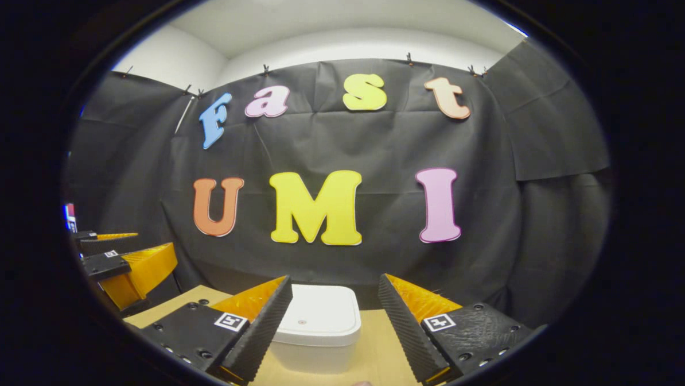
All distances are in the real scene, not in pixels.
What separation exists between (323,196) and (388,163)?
0.272m

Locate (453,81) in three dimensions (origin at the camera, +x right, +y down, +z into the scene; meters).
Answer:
(0.566, -0.646, 0.628)

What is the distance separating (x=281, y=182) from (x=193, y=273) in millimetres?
768

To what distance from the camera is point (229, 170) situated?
0.703 meters

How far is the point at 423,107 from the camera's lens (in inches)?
25.50

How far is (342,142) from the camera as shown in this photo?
27.26 inches

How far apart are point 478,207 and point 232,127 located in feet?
3.840

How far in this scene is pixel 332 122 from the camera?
0.711 m

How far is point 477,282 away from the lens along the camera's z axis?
20.97 inches

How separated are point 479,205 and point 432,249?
0.271 metres

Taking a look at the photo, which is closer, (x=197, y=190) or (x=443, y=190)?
(x=443, y=190)

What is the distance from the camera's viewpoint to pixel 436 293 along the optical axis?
22.71 inches

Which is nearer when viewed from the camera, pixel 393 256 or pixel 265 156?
pixel 393 256

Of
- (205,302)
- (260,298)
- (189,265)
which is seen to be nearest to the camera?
(260,298)

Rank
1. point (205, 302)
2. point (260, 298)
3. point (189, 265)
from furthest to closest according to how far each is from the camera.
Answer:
point (189, 265) → point (205, 302) → point (260, 298)

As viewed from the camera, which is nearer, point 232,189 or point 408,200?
point 408,200

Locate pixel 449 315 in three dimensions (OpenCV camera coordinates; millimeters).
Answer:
(57, 71, 62)

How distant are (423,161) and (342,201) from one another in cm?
34.5

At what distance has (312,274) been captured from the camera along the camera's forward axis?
0.614m

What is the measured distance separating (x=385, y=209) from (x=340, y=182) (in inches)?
7.62

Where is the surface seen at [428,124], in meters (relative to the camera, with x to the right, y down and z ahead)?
(0.347, -0.315, 0.634)

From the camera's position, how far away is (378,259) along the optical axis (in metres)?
0.604

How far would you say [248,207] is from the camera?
66.9 cm
